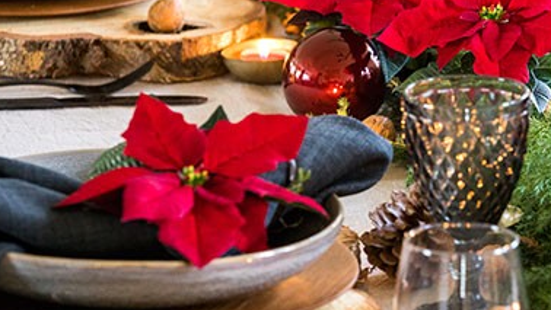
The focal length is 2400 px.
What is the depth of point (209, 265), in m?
1.402
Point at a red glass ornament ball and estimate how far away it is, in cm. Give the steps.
Position in the image: (334, 74)
Endpoints: (283, 72), (384, 77)
Span in the image = sqrt((384 - 283)**2 + (77 - 72)**2) = 101 px
Real span ~ 7.5 cm
Depth = focal length * real span / span in the image = 2400 * 7.5 / 101 = 178.2 cm
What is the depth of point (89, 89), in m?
1.914
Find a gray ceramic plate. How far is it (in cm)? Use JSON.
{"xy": [156, 272], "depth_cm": 140.0}
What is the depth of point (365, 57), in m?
1.785
